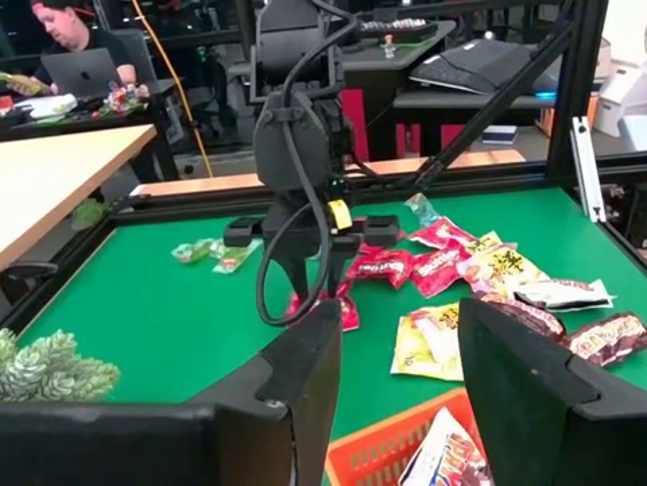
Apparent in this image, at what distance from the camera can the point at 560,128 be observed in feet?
2.022

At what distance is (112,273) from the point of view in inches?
24.24

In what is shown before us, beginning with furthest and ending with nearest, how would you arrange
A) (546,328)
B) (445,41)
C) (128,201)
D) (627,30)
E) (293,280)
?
1. (627,30)
2. (445,41)
3. (128,201)
4. (293,280)
5. (546,328)

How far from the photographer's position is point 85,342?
1.639 feet

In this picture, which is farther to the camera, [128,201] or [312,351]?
[128,201]

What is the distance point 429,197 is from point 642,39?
2871mm

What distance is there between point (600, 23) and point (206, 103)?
10.513ft

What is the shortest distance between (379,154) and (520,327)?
100.1cm

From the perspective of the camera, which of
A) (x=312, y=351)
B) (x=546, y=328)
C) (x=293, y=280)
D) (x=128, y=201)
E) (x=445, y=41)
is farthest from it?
(x=445, y=41)

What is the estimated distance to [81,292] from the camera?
0.587 meters

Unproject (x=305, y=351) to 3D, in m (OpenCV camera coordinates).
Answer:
(-0.003, 0.019, 0.078)

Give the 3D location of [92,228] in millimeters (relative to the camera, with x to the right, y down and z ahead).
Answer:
(-366, -22, 709)

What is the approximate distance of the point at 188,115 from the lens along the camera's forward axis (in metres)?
2.628

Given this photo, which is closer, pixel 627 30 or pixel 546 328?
pixel 546 328

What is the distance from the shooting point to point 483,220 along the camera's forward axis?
23.83 inches

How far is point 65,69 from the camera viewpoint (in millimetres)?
2117

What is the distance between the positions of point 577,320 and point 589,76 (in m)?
0.353

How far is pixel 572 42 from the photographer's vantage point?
550mm

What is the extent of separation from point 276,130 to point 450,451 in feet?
0.839

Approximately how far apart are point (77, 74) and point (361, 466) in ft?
7.836

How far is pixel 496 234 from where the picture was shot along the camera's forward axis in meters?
0.570

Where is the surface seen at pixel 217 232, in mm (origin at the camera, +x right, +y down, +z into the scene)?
(-160, -15, 676)

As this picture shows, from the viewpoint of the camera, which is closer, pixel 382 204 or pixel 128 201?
pixel 382 204
